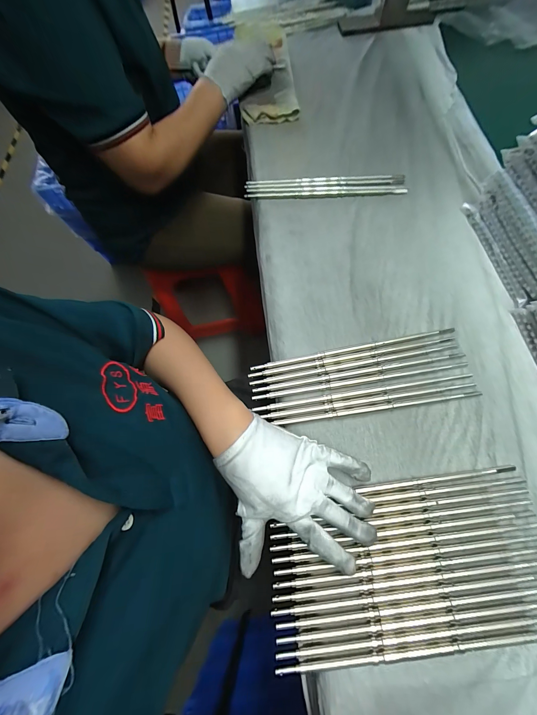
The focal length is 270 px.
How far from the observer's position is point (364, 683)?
232 mm

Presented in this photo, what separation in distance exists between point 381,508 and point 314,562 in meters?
0.08

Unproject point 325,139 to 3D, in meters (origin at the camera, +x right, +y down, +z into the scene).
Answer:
(0.103, -0.395, 0.495)

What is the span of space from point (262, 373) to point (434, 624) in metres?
0.28

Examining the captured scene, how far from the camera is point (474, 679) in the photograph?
0.760 ft

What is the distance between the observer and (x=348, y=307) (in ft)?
1.21

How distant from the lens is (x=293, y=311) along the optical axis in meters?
0.37

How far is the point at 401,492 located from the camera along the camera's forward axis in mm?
283

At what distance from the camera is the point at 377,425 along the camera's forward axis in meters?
0.31

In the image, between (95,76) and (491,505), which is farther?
(95,76)

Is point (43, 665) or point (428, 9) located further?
point (428, 9)

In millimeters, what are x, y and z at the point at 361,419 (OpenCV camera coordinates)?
(107, 72, 316)

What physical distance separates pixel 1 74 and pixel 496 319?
0.76 meters

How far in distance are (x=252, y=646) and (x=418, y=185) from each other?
107.1 cm

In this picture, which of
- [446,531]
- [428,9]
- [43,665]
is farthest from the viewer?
[428,9]

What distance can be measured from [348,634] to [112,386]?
0.30m

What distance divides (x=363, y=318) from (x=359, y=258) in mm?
100

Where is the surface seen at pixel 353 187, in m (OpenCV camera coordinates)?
(0.141, -0.281, 0.453)

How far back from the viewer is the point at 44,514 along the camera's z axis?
0.16 meters

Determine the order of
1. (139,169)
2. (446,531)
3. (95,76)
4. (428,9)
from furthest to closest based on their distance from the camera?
1. (428,9)
2. (139,169)
3. (95,76)
4. (446,531)

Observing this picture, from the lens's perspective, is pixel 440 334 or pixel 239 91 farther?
pixel 239 91

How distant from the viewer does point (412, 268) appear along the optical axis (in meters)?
0.40

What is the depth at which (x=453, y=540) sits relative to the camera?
0.877 ft
